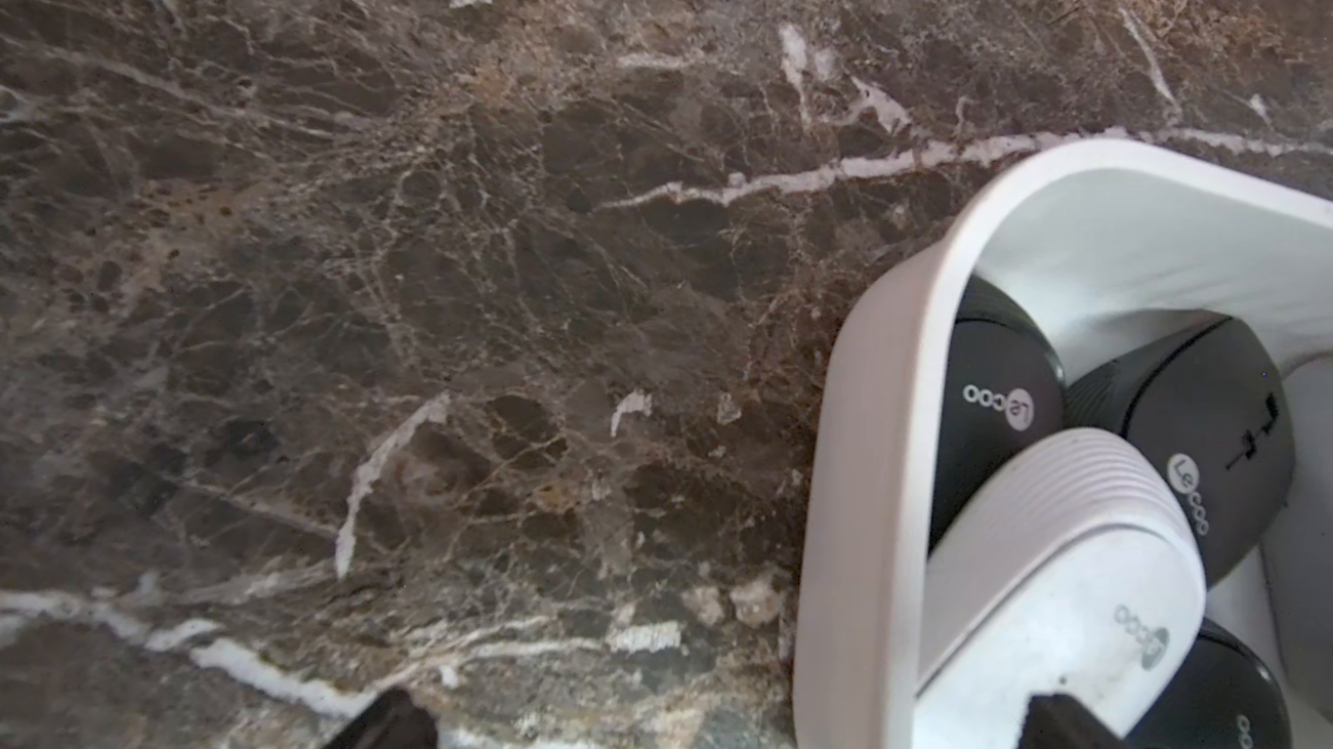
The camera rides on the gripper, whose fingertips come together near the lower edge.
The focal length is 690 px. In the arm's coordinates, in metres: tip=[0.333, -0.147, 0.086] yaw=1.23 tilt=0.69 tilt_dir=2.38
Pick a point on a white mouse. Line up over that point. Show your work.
White mouse: pixel (1066, 577)
Going straight down, the gripper lands at: (631, 614)
Error right in the picture ≈ 0.071 m
Error up in the picture ≈ 0.013 m
Picture right, in the arm's axes = (cos(yaw), sin(yaw)) = (cos(1.23), sin(1.23)) = (0.334, 0.942)
Picture up, in the arm's axes = (-sin(yaw), cos(yaw)) = (-0.942, 0.334)
Move = error right · picture right + error up · picture up = 0.071 · (0.334, 0.942) + 0.013 · (-0.942, 0.334) = (0.011, 0.071) m
Target = tip + move = (0.333, -0.147) + (0.011, 0.071) = (0.344, -0.076) m
Distance to move = √(0.011² + 0.071²) = 0.072 m
Lined up to begin with (within 0.02 m)? 0.072 ≥ 0.02, so no
